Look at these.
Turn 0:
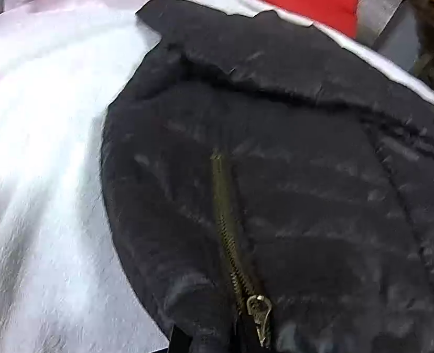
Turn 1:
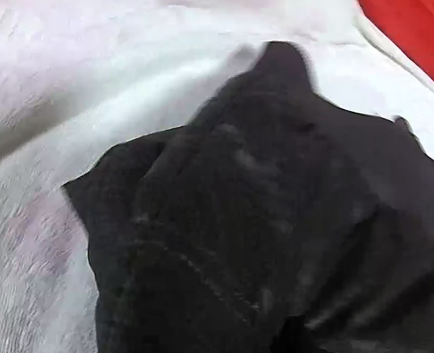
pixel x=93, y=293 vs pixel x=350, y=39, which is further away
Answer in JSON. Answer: {"estimate": "pixel x=350, y=39"}
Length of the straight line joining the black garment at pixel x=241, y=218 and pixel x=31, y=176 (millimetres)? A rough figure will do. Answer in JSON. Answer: {"estimate_mm": 100}
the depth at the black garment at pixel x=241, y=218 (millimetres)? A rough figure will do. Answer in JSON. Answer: {"estimate_mm": 116}
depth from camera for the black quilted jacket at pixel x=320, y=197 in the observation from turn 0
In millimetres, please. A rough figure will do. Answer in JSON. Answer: {"estimate_mm": 195}
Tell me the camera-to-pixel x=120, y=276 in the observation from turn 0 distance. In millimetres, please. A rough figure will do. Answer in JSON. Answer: {"estimate_mm": 141}
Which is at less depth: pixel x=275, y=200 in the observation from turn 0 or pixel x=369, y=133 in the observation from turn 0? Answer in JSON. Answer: {"estimate": "pixel x=275, y=200 in the observation from turn 0"}
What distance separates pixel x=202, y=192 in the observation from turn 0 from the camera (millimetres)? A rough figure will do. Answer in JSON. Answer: {"estimate_mm": 161}
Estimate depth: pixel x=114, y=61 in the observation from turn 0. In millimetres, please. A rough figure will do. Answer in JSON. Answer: {"estimate_mm": 282}
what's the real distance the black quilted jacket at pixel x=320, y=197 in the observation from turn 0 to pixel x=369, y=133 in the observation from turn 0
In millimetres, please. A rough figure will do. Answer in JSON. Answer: {"estimate_mm": 161}
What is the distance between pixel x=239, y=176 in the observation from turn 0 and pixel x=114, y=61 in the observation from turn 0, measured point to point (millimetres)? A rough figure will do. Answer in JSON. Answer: {"estimate_mm": 185}
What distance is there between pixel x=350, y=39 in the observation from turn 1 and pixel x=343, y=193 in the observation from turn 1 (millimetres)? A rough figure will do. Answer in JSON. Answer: {"estimate_mm": 295}
